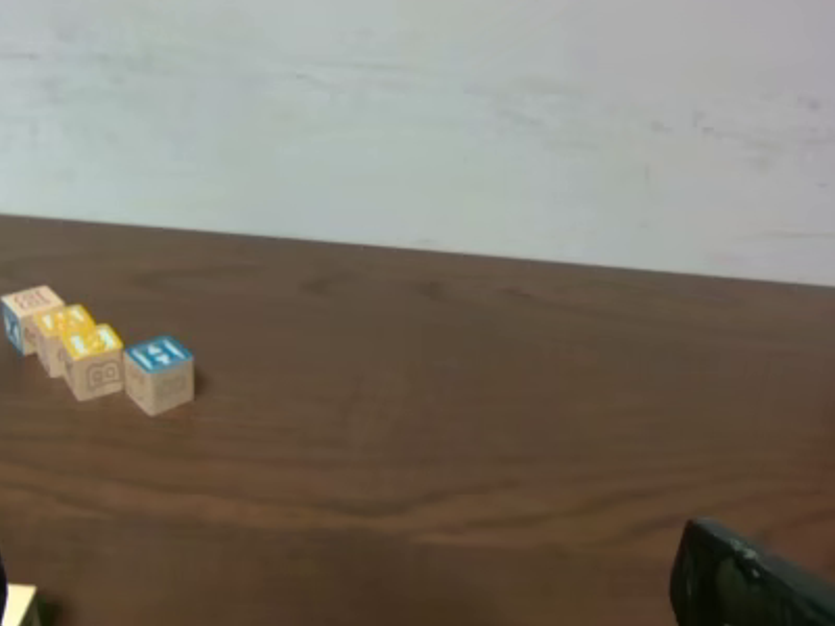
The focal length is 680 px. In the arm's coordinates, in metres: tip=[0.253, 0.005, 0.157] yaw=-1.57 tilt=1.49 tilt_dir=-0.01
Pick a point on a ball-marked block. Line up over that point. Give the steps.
Ball-marked block: pixel (34, 301)
Where the gripper would land: below the image
Gap right in the image ≈ -0.175 m
Gap up in the image ≈ 0.312 m
Image right, in the arm's axes = (cos(yaw), sin(yaw)) = (cos(-1.57), sin(-1.57)) = (0.001, -1.000)
Image up, in the arm's axes = (-sin(yaw), cos(yaw)) = (1.000, 0.001)
Move = gap right * image right + gap up * image up = -0.175 * (0.001, -1.000) + 0.312 * (1.000, 0.001) = (0.312, 0.175) m
New position = tip + move = (0.253, 0.005) + (0.312, 0.175) = (0.565, 0.180) m
Length of the move = sqrt(0.312^2 + 0.175^2) = 0.358 m
Lined up to begin with (within 0.02 m)? 0.358 >= 0.02, so no
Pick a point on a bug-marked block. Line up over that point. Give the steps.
Bug-marked block: pixel (159, 364)
Where the gripper would land: below the image
Gap right in the image ≈ -0.084 m
Gap up in the image ≈ 0.255 m
Image right, in the arm's axes = (cos(yaw), sin(yaw)) = (cos(-1.57), sin(-1.57)) = (0.001, -1.000)
Image up, in the arm's axes = (-sin(yaw), cos(yaw)) = (1.000, 0.001)
Move = gap right * image right + gap up * image up = -0.084 * (0.001, -1.000) + 0.255 * (1.000, 0.001) = (0.255, 0.084) m
New position = tip + move = (0.253, 0.005) + (0.255, 0.084) = (0.508, 0.089) m
Length of the move = sqrt(0.255^2 + 0.084^2) = 0.268 m
Lined up to begin with (within 0.02 m)? 0.268 >= 0.02, so no
